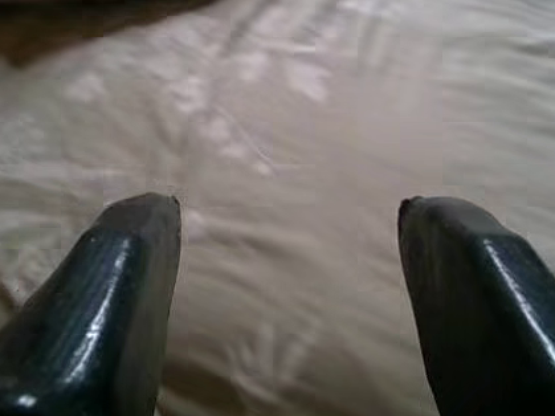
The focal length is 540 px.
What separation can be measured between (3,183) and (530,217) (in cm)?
34.5

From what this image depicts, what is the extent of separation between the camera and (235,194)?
13.65 inches

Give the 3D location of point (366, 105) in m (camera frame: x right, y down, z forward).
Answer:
(0.064, -0.075, 0.385)

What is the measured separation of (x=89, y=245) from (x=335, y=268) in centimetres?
25.9

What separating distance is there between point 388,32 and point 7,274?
1.084 feet

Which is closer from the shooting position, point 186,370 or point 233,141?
point 186,370

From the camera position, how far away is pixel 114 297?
0.206 feet

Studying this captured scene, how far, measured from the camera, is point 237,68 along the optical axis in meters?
0.402

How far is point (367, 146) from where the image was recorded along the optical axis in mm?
366

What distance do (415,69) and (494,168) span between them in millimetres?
101

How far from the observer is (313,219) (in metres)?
0.338

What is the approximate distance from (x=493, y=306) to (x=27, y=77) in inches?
16.13

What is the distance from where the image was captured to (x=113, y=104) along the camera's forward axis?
383mm

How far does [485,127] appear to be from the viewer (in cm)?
37.4

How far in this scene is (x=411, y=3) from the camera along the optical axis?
44.0cm

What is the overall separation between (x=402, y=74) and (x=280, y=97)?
3.77 inches

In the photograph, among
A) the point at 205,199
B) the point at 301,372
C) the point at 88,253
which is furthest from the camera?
the point at 205,199

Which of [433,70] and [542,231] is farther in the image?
[433,70]

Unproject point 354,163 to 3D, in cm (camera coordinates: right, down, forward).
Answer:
(5.1, -3.0, 35.9)

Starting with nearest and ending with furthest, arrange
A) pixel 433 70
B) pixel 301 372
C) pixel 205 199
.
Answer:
pixel 301 372
pixel 205 199
pixel 433 70

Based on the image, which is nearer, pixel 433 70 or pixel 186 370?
pixel 186 370

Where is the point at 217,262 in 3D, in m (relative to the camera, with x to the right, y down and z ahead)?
(-0.037, 0.033, 0.324)

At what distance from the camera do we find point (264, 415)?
305 millimetres
